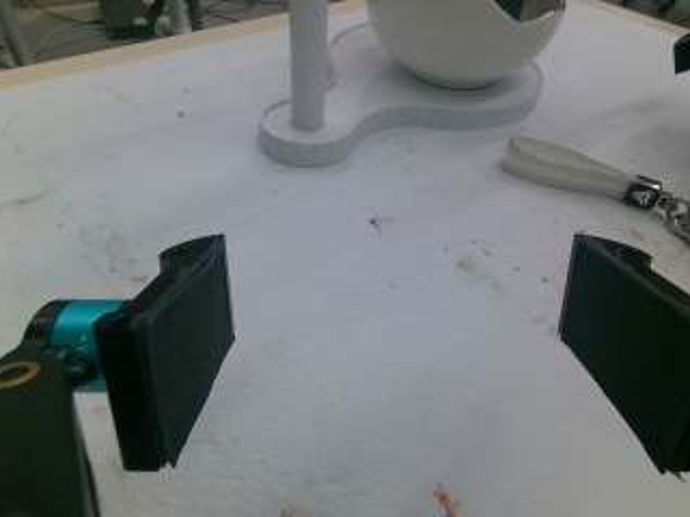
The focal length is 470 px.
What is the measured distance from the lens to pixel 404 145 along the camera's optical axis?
0.987 feet

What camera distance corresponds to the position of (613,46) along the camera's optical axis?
0.469 m

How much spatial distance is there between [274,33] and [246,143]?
18.2 centimetres

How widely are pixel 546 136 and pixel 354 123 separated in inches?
5.50

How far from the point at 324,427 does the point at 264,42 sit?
0.345 meters

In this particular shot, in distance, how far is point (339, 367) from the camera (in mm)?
183

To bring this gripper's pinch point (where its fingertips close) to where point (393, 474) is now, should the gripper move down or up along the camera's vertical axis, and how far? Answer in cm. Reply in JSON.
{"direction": "down", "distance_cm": 6.5}

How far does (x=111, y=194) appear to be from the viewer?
247 mm

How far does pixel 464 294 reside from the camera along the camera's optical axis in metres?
0.215

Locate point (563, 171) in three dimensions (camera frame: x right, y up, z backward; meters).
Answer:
(0.129, 0.052, -0.273)

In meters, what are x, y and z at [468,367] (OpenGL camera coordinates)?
(0.050, -0.044, -0.187)

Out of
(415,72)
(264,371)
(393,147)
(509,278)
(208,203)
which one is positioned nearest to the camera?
(264,371)

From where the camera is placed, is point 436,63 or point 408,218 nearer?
point 408,218

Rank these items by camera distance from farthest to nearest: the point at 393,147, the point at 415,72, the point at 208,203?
the point at 415,72 > the point at 393,147 > the point at 208,203

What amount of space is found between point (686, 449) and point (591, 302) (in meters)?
0.032

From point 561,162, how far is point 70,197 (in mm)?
271

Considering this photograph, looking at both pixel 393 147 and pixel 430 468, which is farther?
pixel 393 147

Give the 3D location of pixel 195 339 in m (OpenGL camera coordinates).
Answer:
(-0.027, -0.015, -0.085)

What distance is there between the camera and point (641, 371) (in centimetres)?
8.0

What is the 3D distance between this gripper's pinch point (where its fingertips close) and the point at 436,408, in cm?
8.1

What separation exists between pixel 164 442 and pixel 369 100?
0.905ft

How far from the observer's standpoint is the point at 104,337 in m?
0.069

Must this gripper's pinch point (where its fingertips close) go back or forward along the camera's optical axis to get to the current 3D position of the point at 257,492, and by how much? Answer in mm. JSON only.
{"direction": "forward", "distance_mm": 36}

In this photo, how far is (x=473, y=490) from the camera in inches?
6.07

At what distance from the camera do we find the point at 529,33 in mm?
284

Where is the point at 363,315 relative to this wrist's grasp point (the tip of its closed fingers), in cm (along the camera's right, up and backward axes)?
(-0.4, -1.7, -8.9)
